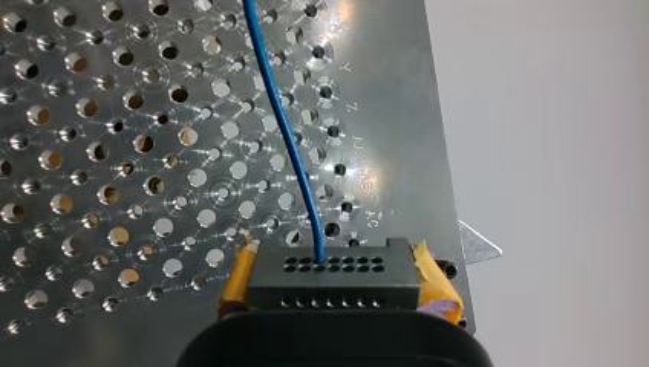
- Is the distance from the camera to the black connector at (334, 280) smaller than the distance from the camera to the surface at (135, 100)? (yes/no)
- Yes
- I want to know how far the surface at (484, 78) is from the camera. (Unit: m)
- About 0.283 m
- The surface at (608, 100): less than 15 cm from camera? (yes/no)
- No
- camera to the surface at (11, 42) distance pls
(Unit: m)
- About 0.200 m
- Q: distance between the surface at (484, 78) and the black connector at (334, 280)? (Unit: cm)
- About 21.7 cm
